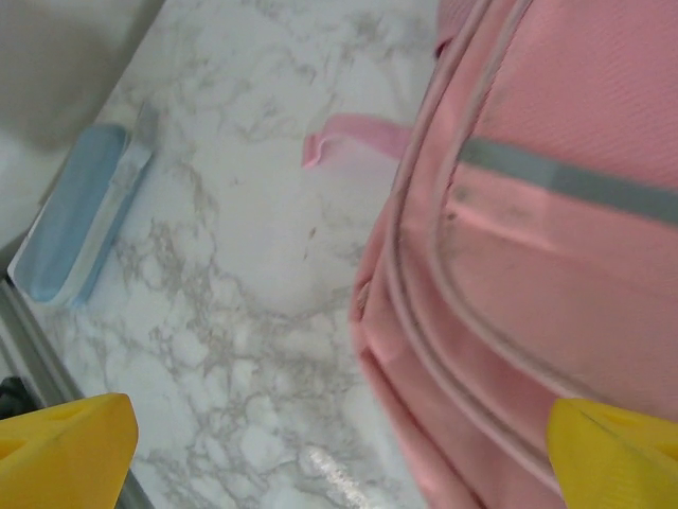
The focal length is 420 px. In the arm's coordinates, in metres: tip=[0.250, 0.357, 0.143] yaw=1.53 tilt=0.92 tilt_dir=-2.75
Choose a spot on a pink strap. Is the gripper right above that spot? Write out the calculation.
Pink strap: at (356, 124)
Where the gripper would land: (472, 422)
Error right in the picture ≈ -0.056 m
Error up in the picture ≈ 0.189 m
Picture right, in the arm's axes = (cos(yaw), sin(yaw)) = (cos(1.53), sin(1.53)) = (0.041, 0.999)
Picture up, in the arm's axes = (-sin(yaw), cos(yaw)) = (-0.999, 0.041)
Move = error right × picture right + error up × picture up = -0.056 × (0.041, 0.999) + 0.189 × (-0.999, 0.041) = (-0.191, -0.048) m
Goal = tip + move = (0.250, 0.357) + (-0.191, -0.048) = (0.059, 0.309) m
Length of the move = √((-0.191)² + (-0.048)²) = 0.197 m
Lined up (within 0.02 m)? 0.197 ≥ 0.02, so no
